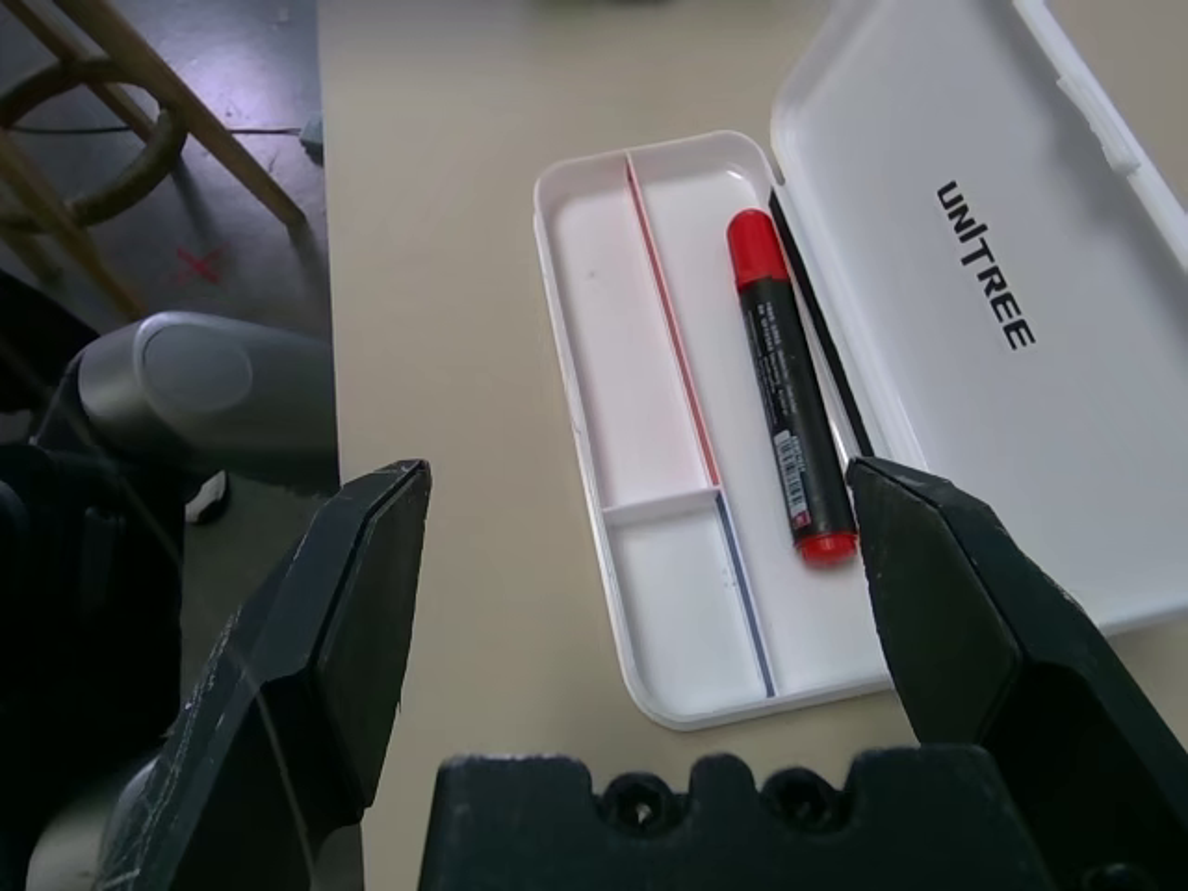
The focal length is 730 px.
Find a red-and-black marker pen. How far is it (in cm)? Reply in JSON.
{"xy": [813, 492], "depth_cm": 21.1}
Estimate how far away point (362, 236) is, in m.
0.282
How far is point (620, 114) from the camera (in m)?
0.294
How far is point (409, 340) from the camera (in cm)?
26.3
